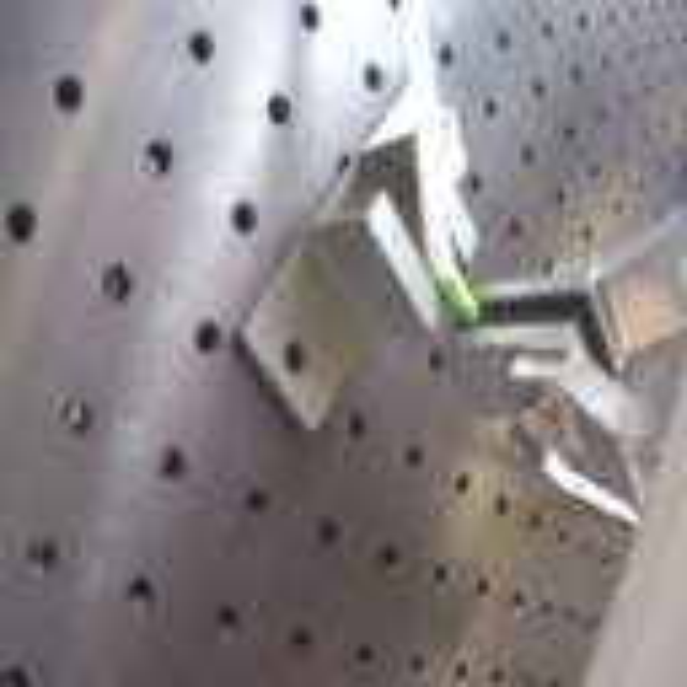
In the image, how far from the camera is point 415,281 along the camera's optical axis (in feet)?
0.440

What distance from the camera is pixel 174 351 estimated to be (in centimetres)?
12.8

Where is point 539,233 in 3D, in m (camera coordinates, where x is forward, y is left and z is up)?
(0.212, -0.075, 0.034)

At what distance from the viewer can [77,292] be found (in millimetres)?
114

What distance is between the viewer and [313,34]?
0.148m

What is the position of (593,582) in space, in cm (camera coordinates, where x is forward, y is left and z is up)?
(24.9, -11.9, -8.6)

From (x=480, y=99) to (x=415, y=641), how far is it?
0.143m

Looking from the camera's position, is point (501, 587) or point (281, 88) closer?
point (281, 88)

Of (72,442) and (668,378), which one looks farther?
(668,378)

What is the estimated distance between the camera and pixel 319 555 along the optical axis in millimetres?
153

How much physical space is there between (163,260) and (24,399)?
4.0 centimetres

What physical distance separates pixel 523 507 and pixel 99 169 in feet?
0.568

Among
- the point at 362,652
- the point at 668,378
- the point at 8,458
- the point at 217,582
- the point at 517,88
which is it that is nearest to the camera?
the point at 8,458

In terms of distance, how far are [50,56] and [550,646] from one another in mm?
247

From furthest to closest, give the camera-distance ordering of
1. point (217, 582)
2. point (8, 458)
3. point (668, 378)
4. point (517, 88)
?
point (668, 378) > point (517, 88) > point (217, 582) > point (8, 458)

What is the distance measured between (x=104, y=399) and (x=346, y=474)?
0.070 metres

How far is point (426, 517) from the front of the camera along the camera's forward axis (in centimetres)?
17.8

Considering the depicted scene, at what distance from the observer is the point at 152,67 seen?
122mm

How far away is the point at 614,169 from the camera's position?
0.828ft

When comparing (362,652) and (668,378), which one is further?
(668,378)

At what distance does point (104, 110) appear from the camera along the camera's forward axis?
11.5 cm

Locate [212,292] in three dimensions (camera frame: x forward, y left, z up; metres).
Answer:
(0.133, 0.033, 0.010)
